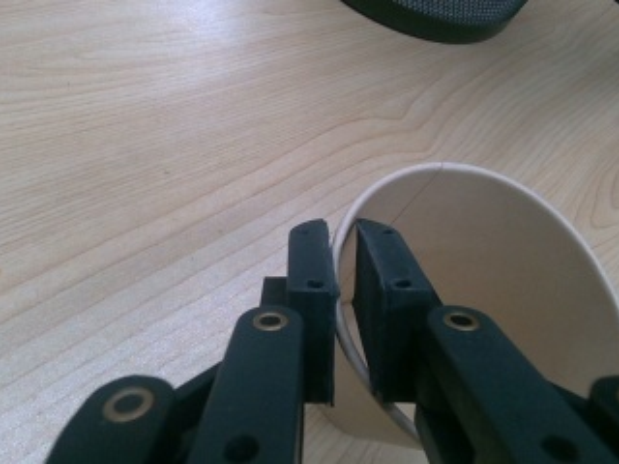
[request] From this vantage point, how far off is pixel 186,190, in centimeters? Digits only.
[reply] 18.7
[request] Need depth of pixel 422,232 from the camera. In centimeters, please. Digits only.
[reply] 15.6
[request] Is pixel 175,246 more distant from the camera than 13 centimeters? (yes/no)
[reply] Yes
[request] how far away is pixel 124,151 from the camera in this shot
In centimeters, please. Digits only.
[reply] 18.8
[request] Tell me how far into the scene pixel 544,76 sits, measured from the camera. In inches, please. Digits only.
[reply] 12.5
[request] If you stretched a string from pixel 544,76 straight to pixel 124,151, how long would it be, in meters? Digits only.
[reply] 0.301
